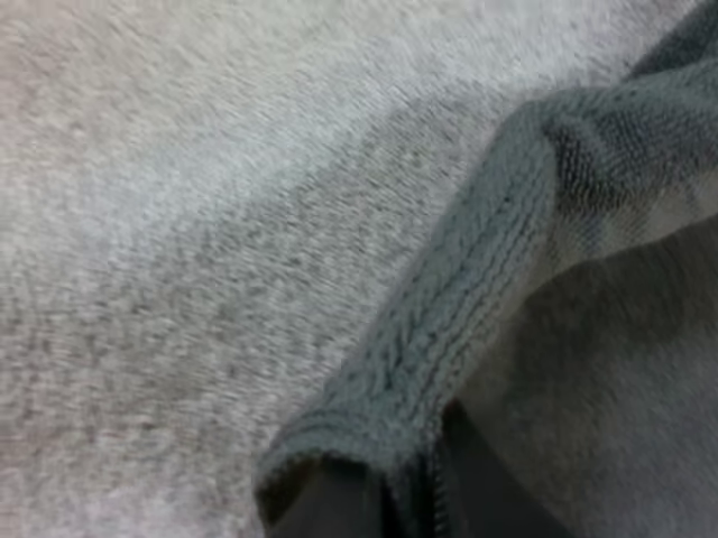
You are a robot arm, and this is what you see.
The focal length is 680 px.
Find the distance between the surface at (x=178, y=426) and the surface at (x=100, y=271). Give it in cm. My estimate is 4.9 cm.
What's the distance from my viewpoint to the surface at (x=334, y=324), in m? About 0.216 m.
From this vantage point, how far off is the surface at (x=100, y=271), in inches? It's 7.5 in away.
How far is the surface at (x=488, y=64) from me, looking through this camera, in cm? Around 23.9 cm.
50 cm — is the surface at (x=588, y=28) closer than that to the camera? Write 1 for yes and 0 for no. 1
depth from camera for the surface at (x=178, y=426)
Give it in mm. Depth: 198 mm.
